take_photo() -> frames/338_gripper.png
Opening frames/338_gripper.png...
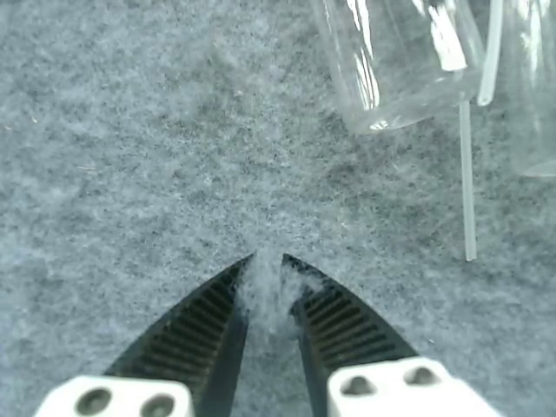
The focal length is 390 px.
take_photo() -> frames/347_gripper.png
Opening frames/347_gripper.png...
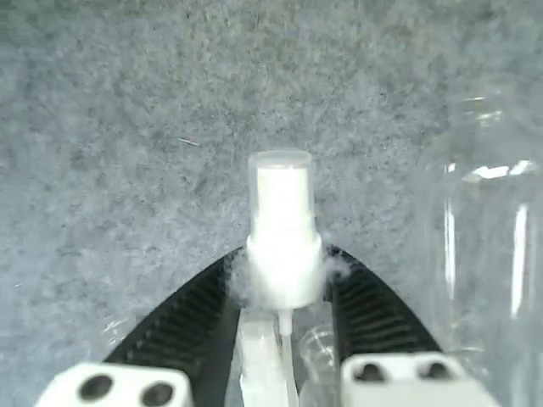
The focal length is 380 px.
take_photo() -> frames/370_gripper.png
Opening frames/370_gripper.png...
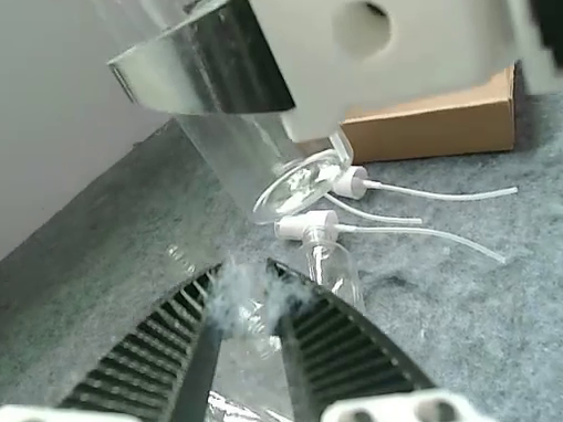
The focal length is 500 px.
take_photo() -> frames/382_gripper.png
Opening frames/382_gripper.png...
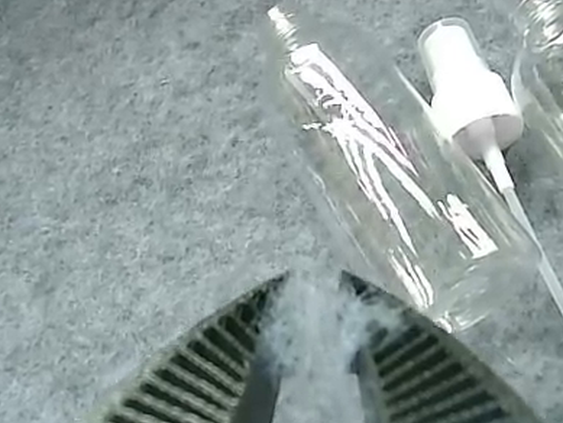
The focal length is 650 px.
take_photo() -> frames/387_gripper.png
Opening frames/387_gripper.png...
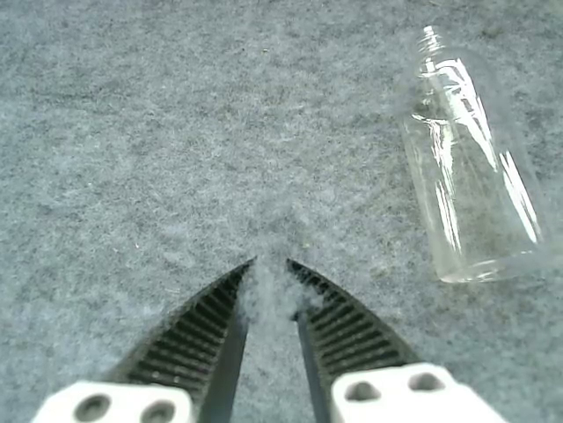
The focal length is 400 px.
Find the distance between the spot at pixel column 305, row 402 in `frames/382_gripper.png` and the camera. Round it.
The camera is separated from the spot at pixel column 305, row 402 in `frames/382_gripper.png` by 19 cm.

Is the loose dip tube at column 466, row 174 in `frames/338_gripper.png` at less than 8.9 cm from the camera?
Nope

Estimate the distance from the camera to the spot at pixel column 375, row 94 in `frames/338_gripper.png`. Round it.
The depth at the spot at pixel column 375, row 94 in `frames/338_gripper.png` is 14 cm.

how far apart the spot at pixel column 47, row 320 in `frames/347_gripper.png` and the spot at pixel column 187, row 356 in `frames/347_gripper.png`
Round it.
As the crow flies, the spot at pixel column 47, row 320 in `frames/347_gripper.png` to the spot at pixel column 187, row 356 in `frames/347_gripper.png` is 11 cm.

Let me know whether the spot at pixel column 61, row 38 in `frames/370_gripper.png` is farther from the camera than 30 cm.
Yep

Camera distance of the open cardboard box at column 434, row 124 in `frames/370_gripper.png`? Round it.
Measured from the camera, the open cardboard box at column 434, row 124 in `frames/370_gripper.png` is 34 cm away.

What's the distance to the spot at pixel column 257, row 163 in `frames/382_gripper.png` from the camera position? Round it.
Measured from the camera, the spot at pixel column 257, row 163 in `frames/382_gripper.png` is 22 cm away.

